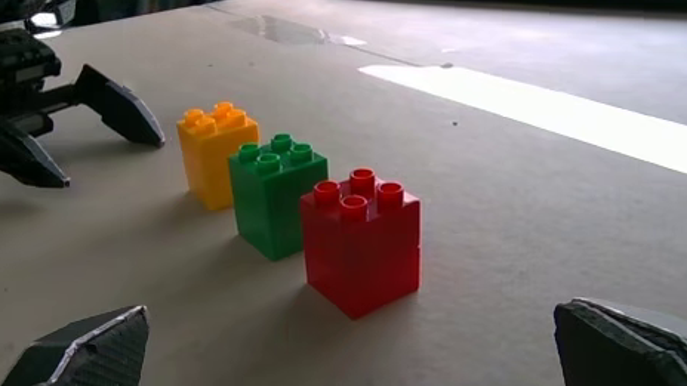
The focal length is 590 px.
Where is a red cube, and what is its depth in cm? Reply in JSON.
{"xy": [360, 221], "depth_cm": 18.7}
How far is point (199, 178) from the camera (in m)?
0.280
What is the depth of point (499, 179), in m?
0.277
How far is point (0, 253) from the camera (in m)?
0.264
